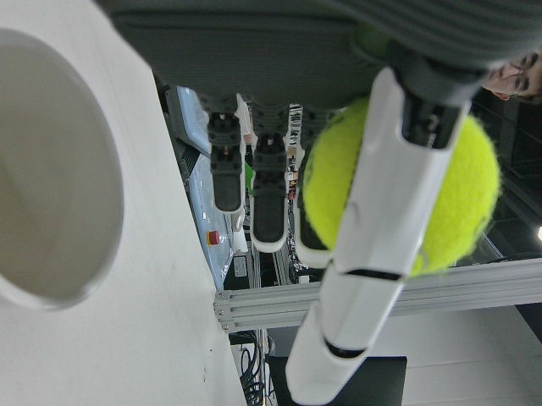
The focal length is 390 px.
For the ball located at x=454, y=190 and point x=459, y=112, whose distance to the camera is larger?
the ball located at x=454, y=190

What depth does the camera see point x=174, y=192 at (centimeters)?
50.8cm

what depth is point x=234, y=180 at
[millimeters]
190mm

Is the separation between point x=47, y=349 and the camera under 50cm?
yes

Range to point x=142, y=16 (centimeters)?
7.3cm

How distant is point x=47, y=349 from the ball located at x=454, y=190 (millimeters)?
259mm

